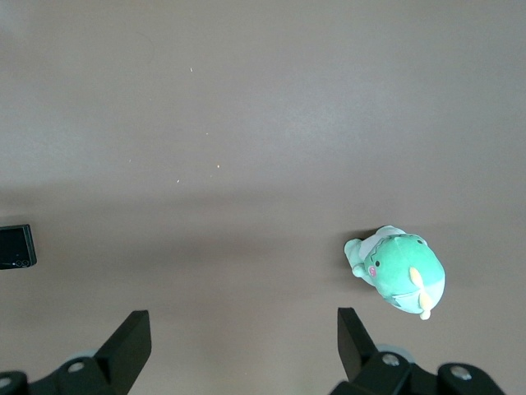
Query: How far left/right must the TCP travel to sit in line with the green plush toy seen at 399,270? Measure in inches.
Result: Right 7.7 in.
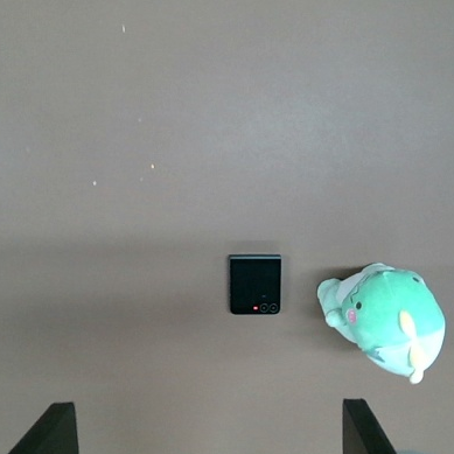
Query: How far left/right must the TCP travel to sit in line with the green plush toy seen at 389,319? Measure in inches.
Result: Right 6.5 in.
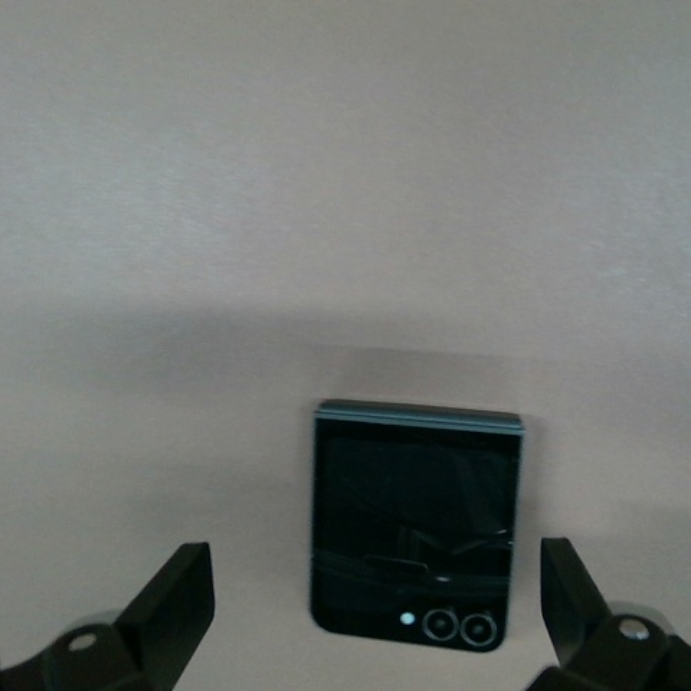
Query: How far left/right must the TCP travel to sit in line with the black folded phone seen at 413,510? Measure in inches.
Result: Right 0.4 in.
